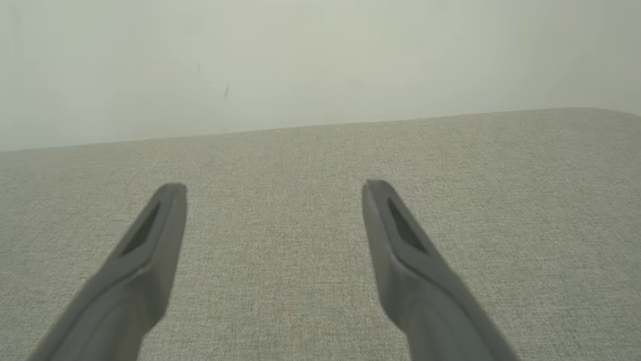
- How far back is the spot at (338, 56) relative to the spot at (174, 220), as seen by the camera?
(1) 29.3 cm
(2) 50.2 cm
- 2
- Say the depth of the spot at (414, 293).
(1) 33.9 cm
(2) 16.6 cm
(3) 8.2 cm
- 3
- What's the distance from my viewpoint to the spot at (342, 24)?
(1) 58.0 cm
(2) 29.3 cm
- 1
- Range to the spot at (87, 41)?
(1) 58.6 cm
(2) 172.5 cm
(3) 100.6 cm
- 1
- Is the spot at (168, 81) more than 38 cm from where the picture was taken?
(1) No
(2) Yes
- 2
